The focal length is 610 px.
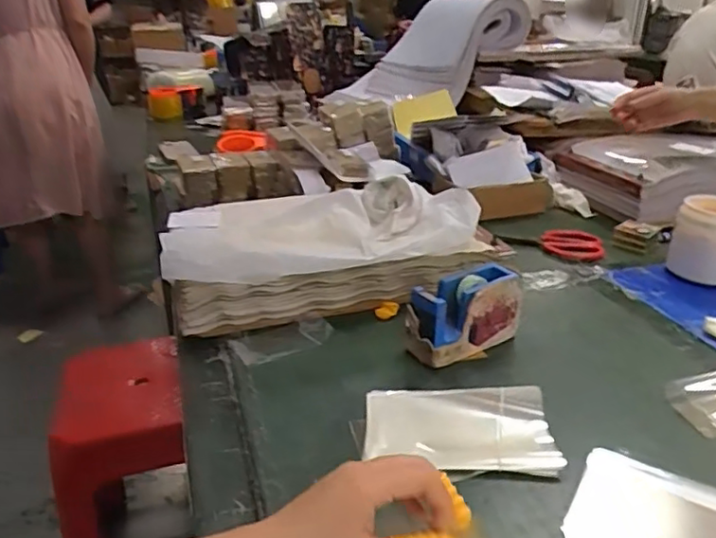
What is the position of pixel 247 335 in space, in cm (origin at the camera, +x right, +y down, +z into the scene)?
(-13.1, 8.0, 72.2)

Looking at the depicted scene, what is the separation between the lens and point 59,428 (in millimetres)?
1042

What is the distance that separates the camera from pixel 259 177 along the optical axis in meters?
1.119

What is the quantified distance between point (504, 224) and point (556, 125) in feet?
0.962

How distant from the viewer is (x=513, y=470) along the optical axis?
1.724 feet

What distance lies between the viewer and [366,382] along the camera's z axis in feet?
2.146

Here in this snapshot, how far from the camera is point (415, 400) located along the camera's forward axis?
60.7cm

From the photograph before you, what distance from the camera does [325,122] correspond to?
1217mm

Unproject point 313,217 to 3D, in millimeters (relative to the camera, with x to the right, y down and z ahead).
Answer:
(-61, -71, 840)

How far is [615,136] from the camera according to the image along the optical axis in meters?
1.237

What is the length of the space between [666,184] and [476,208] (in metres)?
0.404

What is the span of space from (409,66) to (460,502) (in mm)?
1308

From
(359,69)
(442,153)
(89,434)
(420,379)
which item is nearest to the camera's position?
(420,379)

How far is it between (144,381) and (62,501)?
0.237 m

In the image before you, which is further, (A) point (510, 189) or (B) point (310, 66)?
(B) point (310, 66)

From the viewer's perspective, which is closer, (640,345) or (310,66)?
(640,345)

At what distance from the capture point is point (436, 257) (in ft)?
2.604

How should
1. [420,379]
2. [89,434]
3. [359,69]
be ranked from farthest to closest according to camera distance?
[359,69] > [89,434] > [420,379]

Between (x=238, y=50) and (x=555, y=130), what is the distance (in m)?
0.986

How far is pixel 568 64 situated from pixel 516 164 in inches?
28.26

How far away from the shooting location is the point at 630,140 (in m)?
1.246

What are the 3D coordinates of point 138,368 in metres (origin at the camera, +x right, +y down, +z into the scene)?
(-0.409, 0.187, 1.132)

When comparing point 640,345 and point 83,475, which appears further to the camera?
point 83,475
